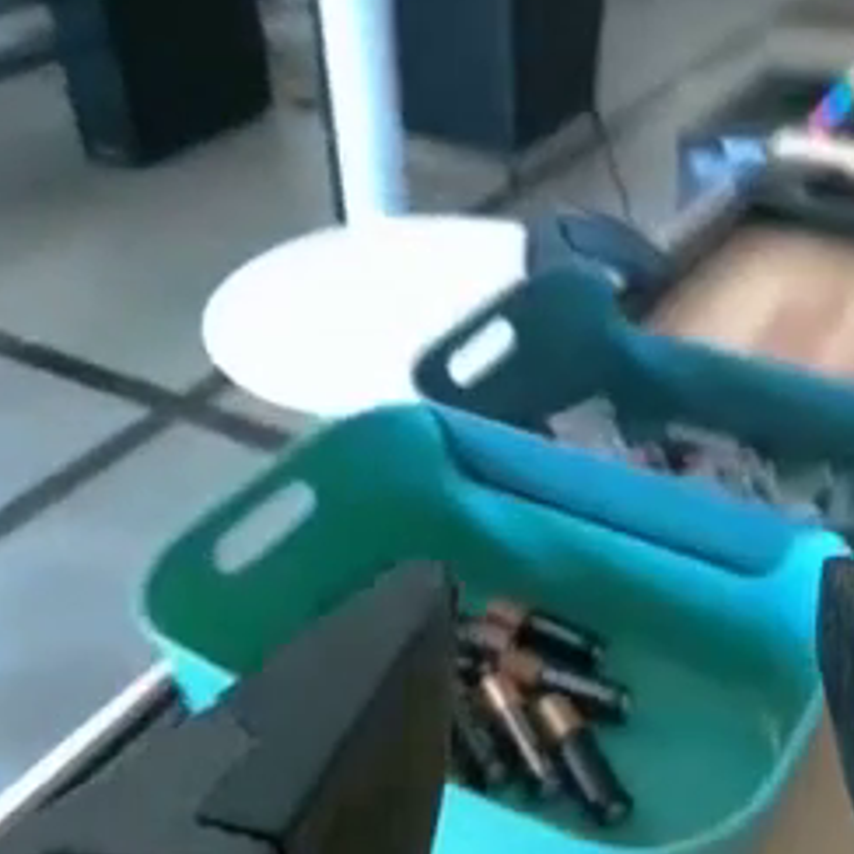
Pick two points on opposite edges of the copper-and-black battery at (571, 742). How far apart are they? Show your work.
Actual span ≈ 5.0 cm
Endpoints: (545, 694), (618, 825)
Span in pixels = sqrt((618 - 545)^2 + (825 - 694)^2) = 150 px
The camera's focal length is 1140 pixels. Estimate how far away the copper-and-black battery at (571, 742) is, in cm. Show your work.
Depth = focal length * actual span / span in pixels = 1140 * 5.0 / 150 = 38.0 cm
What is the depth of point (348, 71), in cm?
246.9
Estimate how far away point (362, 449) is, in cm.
42.2
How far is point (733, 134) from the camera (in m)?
1.884
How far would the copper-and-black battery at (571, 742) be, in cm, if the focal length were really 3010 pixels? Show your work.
Depth = focal length * actual span / span in pixels = 3010 * 5.0 / 150 = 100.3 cm
